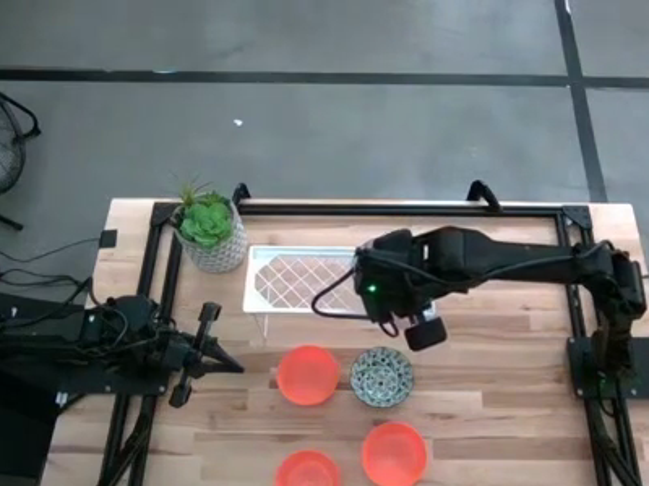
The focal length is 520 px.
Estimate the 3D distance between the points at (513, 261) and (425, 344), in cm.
21.4
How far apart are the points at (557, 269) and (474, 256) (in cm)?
10.4
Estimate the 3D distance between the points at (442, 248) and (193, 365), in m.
0.470
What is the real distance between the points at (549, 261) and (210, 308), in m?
0.530
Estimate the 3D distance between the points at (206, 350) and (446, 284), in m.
0.434
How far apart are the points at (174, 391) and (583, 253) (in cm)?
65.5
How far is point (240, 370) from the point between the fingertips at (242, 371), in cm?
0.7
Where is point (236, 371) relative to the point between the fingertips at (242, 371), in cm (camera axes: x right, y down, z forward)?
-0.9, -0.1, -0.7
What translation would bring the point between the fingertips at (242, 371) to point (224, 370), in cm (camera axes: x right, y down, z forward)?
-2.8, -0.4, -1.1
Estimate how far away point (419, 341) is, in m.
0.798
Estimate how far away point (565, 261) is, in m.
0.648
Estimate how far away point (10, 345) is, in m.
0.907
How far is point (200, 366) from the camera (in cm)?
85.5
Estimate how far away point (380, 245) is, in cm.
81.2
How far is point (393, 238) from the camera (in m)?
0.814
